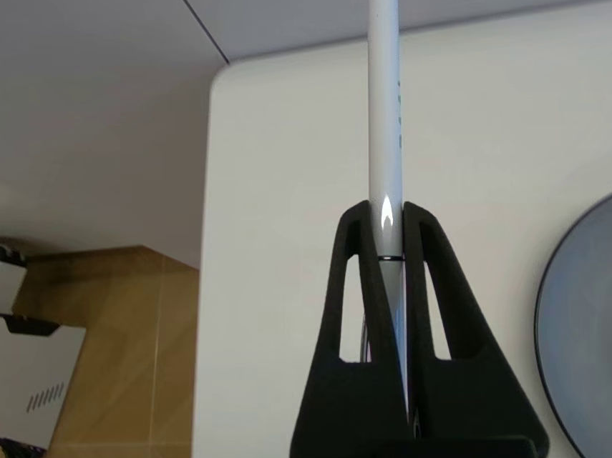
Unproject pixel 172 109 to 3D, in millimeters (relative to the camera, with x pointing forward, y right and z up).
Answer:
(527, -144, 131)

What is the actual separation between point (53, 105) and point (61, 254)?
41.16 inches

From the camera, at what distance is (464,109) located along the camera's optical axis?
0.367m

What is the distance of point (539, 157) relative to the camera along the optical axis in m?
0.336

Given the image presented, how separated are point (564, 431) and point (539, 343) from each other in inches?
2.05

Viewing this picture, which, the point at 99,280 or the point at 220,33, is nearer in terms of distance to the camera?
the point at 220,33

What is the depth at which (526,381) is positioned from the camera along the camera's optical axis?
29.1cm

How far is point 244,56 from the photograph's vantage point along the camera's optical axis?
44.2 centimetres

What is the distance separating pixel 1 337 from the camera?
1.113 metres

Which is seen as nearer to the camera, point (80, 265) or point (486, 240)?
point (486, 240)

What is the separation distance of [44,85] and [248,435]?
39.2 cm

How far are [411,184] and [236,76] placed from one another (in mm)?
201

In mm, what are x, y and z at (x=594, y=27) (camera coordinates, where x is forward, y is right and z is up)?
(357, 237, 167)

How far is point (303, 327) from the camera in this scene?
34.9 centimetres

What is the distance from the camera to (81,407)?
1280 mm

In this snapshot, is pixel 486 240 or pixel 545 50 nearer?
pixel 486 240

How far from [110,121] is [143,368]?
87.7cm

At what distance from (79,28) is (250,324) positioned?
28.7 centimetres

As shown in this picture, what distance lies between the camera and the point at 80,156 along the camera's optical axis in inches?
25.00

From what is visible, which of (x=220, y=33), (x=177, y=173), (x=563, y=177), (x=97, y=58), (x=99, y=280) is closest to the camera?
(x=563, y=177)

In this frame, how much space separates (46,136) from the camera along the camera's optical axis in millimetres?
585

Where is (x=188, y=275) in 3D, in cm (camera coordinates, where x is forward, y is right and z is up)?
(128.4, -31.1, -12.6)

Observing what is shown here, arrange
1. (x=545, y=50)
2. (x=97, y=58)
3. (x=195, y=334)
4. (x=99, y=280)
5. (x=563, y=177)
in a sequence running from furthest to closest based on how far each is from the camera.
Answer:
(x=99, y=280) → (x=195, y=334) → (x=97, y=58) → (x=545, y=50) → (x=563, y=177)
